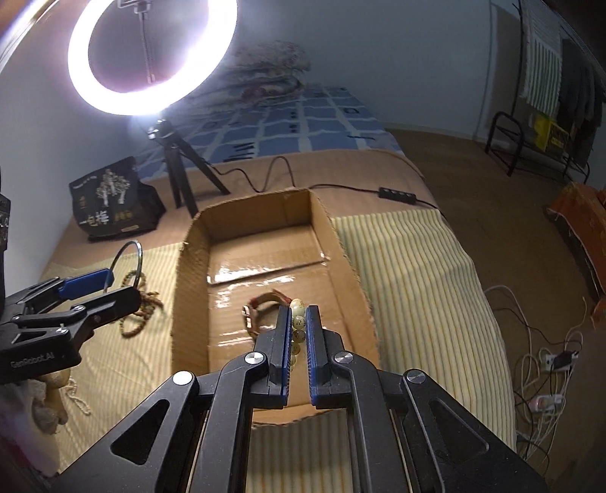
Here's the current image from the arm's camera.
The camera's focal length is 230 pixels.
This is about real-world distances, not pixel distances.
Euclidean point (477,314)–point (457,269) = 2.7 inches
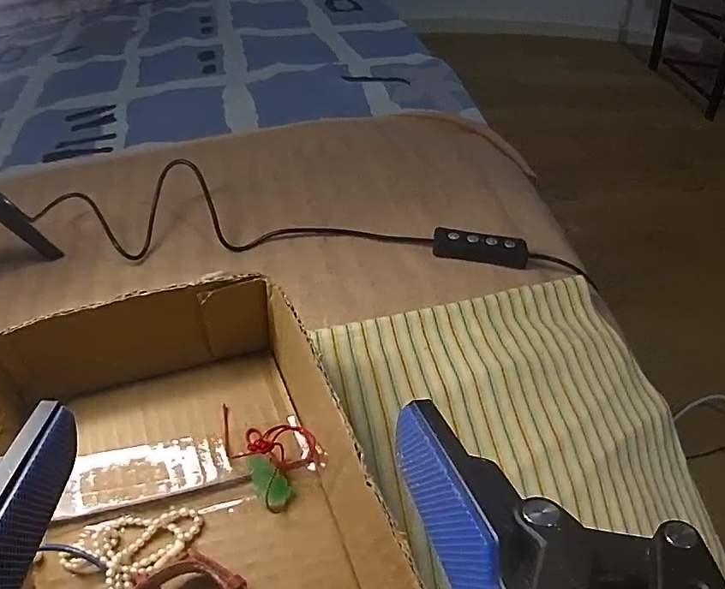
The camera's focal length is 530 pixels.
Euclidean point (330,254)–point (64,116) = 16.1 inches
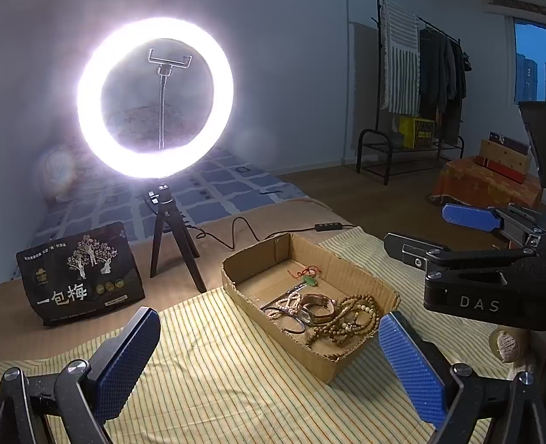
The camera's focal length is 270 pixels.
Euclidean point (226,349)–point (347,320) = 7.6 inches
